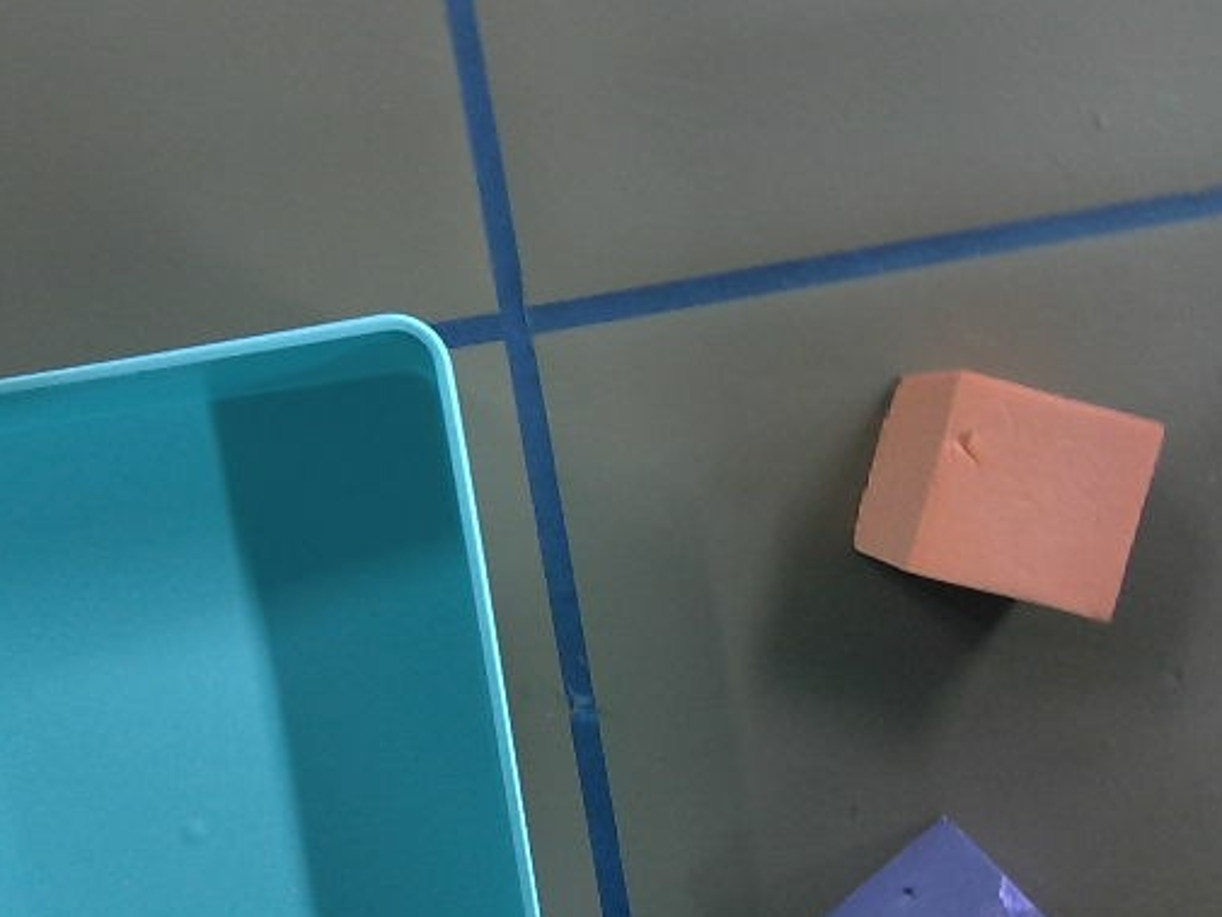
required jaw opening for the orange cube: 0.082 m
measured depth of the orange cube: 0.335 m
